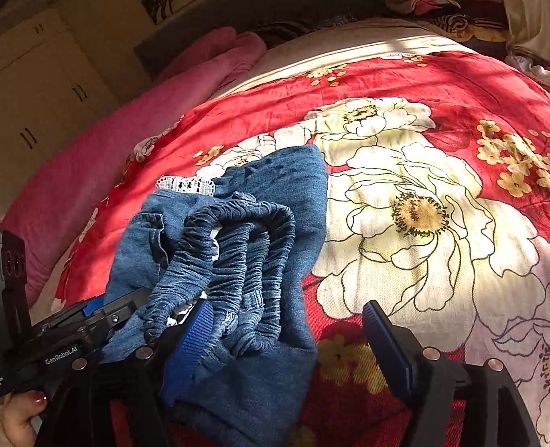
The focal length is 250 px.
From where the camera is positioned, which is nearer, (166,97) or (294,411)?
(294,411)

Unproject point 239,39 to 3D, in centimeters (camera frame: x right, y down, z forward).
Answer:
(-21.6, -105.9, 111.7)

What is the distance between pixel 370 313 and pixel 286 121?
0.284 meters

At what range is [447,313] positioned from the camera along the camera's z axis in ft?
0.318

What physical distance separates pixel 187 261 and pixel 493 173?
9.12 inches

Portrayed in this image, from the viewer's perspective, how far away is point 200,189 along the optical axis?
209 millimetres

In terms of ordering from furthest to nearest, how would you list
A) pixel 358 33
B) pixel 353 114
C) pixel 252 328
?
pixel 358 33 → pixel 353 114 → pixel 252 328

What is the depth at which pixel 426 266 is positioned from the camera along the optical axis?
121mm

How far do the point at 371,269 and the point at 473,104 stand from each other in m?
0.246

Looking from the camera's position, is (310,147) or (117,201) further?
(117,201)

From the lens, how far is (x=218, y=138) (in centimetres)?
36.6

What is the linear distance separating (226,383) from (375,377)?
7.2 cm

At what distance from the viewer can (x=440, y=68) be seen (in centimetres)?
28.2

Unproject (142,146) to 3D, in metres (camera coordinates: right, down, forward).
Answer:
(-0.314, -0.186, 0.502)

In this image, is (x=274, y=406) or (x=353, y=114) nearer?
(x=274, y=406)

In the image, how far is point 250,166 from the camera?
0.203 meters

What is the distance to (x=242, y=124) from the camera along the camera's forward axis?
36.7 cm

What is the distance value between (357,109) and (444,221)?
0.179 metres

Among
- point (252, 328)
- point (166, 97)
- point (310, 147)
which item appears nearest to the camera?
point (252, 328)

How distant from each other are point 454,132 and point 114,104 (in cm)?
310.4

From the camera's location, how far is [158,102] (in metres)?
0.602

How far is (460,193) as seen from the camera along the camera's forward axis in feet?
0.463

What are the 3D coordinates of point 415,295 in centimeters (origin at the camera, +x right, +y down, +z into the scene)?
(7.5, 3.8, 11.2)
